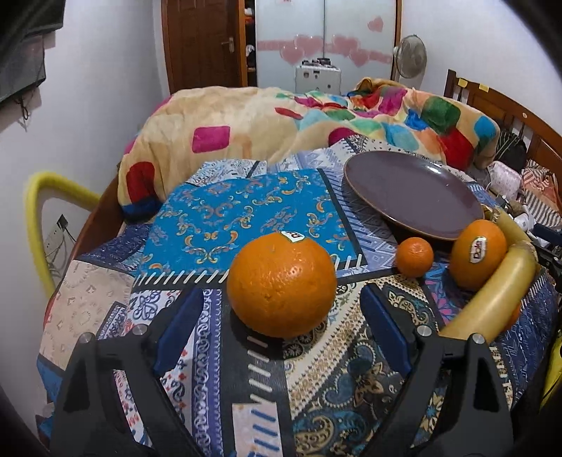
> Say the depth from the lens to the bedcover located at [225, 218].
About 21.3 centimeters
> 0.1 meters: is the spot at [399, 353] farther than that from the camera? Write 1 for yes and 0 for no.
0
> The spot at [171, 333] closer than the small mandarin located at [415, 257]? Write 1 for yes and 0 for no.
1
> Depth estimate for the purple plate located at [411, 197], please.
About 22.5 centimeters
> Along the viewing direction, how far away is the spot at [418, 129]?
About 55.0 centimeters
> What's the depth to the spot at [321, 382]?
About 10.2 centimeters
